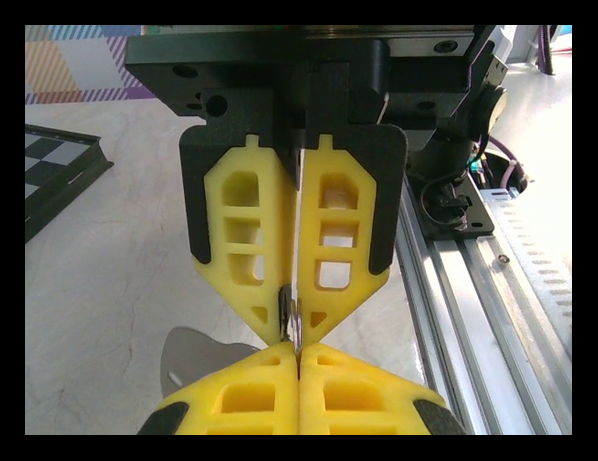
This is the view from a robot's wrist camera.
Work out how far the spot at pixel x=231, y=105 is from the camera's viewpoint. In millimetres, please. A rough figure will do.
I'd say 97 millimeters.
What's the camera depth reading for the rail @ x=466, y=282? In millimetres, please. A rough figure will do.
Roughly 324 millimeters from the viewpoint.
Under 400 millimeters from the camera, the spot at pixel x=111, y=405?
Yes.
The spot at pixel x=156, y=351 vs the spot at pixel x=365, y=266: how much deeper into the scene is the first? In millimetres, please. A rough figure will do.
194 millimeters farther.
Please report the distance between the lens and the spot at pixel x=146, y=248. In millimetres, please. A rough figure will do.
The spot at pixel x=146, y=248 sits about 371 millimeters away.
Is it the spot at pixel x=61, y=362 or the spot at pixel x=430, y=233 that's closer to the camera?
The spot at pixel x=61, y=362 is closest.
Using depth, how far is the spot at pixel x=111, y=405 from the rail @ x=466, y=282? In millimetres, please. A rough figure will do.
Looks like 309 millimeters.
